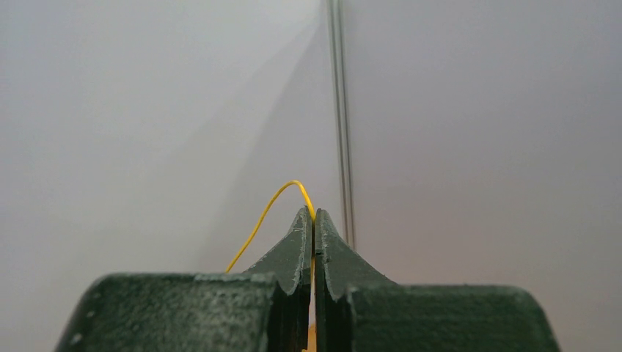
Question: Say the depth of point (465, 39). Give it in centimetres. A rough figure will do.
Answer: The distance from the camera to point (465, 39) is 69cm.

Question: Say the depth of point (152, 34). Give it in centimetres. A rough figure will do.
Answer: The distance from the camera to point (152, 34) is 54cm.

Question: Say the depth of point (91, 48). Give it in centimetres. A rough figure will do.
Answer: The distance from the camera to point (91, 48) is 48cm.

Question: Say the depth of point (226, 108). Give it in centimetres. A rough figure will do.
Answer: The distance from the camera to point (226, 108) is 67cm.

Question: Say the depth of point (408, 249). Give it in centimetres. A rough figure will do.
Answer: The distance from the camera to point (408, 249) is 94cm.

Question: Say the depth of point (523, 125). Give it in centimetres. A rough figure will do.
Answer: The distance from the camera to point (523, 125) is 66cm.

